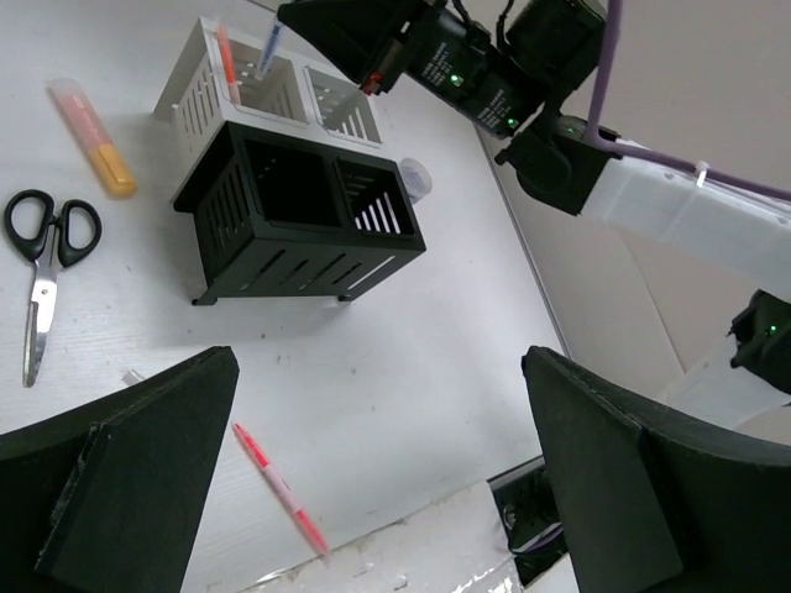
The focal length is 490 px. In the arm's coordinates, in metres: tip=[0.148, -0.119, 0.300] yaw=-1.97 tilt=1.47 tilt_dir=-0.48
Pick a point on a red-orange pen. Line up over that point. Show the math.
Red-orange pen: at (224, 57)
Where the gripper would land: (134, 494)
Offset right in the image: about -0.047 m, after correcting for the viewing angle (in raw pixels, the point is right of the landing spot)
Offset up in the image: about 0.325 m
Image right, in the arm's axes = (cos(yaw), sin(yaw)) = (cos(-1.97), sin(-1.97)) = (-0.389, -0.921)
Image up, in the arm's axes = (-sin(yaw), cos(yaw)) = (0.921, -0.389)
Move = offset right * image right + offset up * image up = -0.047 * (-0.389, -0.921) + 0.325 * (0.921, -0.389) = (0.318, -0.083) m
New position = tip + move = (0.148, -0.119) + (0.318, -0.083) = (0.466, -0.202) m
Length of the move = sqrt(0.318^2 + (-0.083)^2) = 0.329 m
Lined up to begin with (within 0.02 m)? 0.329 >= 0.02, so no
